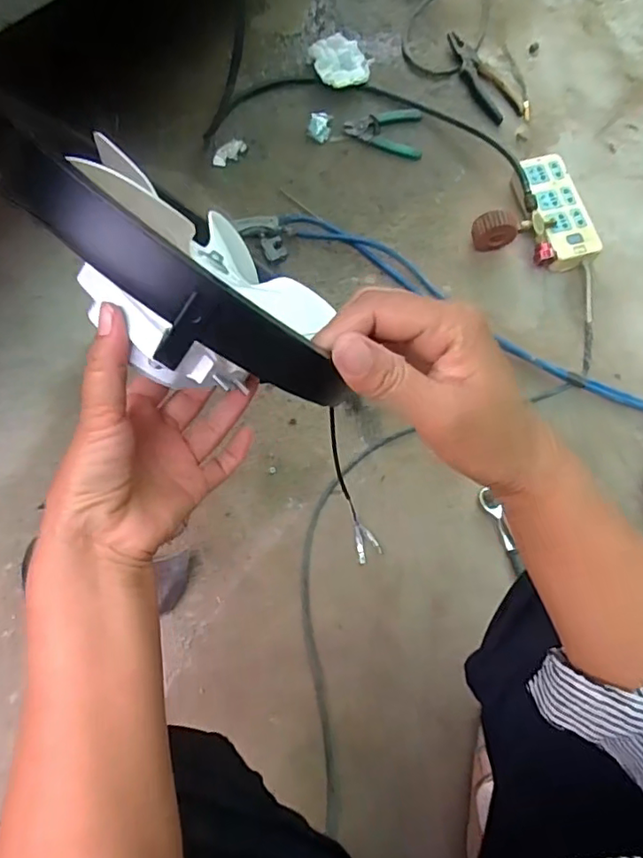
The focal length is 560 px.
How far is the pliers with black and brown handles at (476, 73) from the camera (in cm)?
95.2
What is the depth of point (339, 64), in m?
0.931
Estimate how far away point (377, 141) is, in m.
0.914
